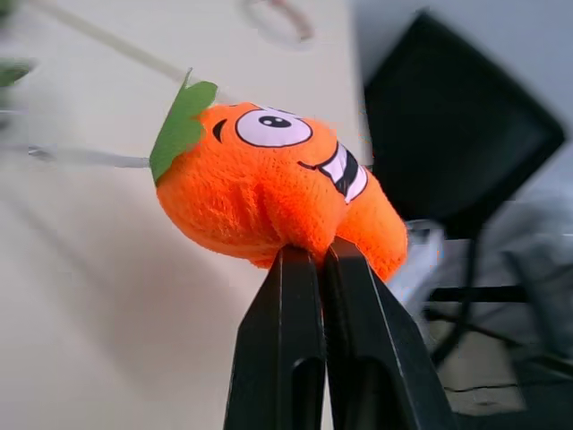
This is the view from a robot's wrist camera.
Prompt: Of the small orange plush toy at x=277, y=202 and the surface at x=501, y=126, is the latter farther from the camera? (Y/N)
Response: Y

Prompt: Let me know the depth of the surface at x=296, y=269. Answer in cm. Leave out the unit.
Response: 7.8

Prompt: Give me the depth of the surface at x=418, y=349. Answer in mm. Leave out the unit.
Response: 61

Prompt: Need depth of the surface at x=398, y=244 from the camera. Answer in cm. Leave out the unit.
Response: 12.1

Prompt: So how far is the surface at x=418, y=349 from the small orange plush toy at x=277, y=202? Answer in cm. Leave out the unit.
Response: 4.7

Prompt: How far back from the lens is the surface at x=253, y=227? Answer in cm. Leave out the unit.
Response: 9.6

